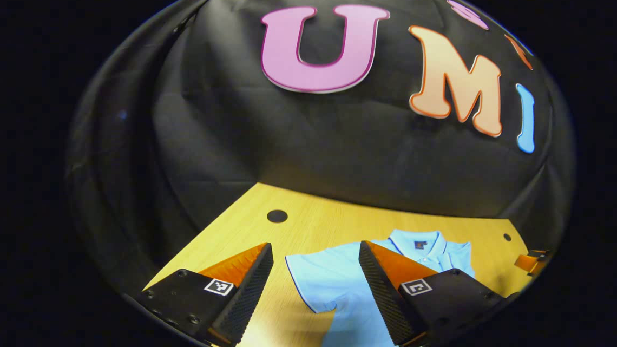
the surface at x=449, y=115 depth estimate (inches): 11.2
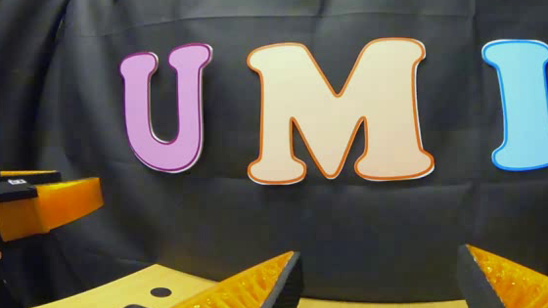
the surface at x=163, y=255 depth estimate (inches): 29.9
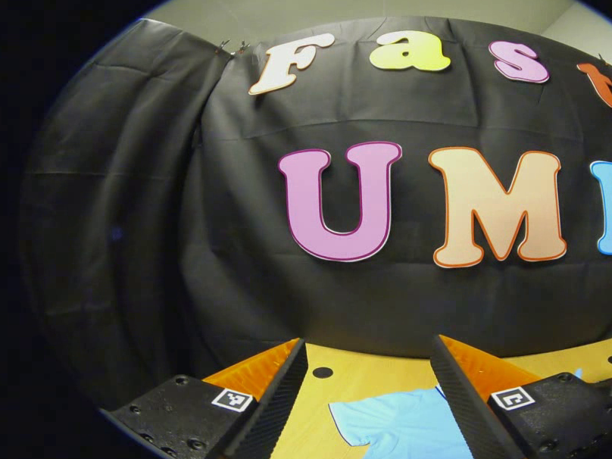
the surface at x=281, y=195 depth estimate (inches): 24.2
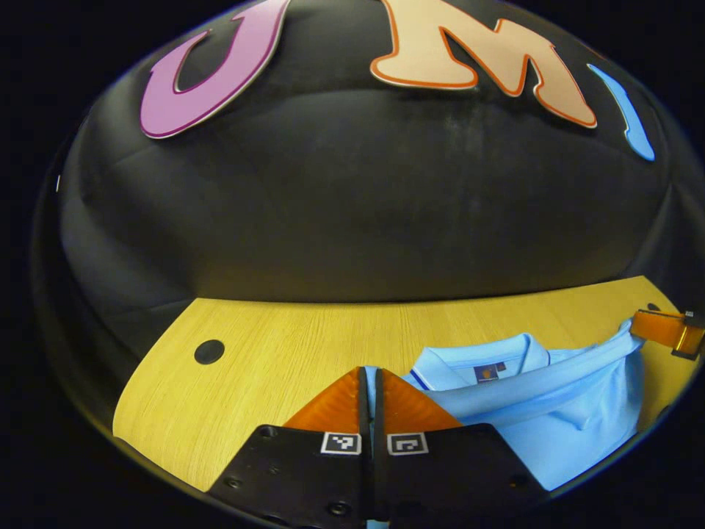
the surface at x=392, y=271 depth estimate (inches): 12.2
